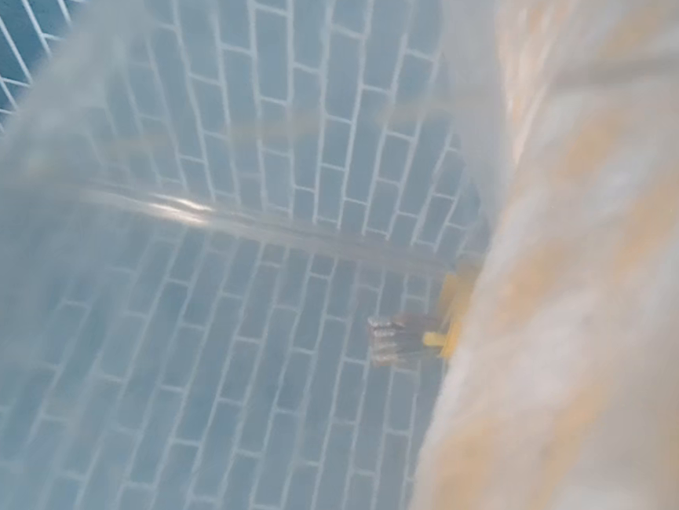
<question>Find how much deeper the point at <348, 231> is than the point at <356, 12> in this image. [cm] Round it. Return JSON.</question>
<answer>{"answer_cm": 12}</answer>
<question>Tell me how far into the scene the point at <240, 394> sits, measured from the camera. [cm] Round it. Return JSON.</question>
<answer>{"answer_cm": 65}</answer>
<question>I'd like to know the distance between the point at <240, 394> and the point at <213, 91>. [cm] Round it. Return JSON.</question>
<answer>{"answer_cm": 33}</answer>
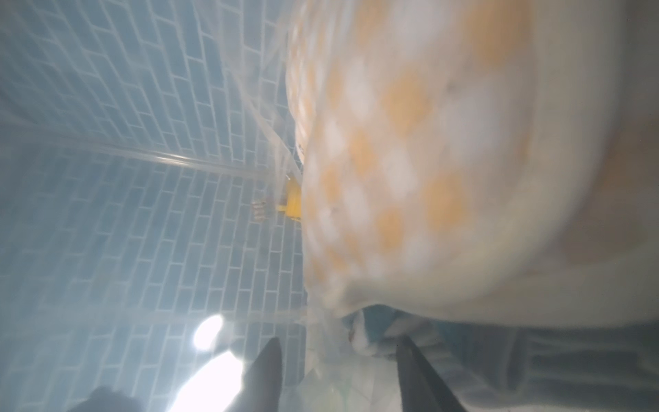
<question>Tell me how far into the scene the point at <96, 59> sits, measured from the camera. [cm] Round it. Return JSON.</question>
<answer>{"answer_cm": 51}</answer>
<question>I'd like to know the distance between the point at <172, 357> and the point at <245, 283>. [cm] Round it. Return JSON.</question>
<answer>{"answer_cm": 24}</answer>
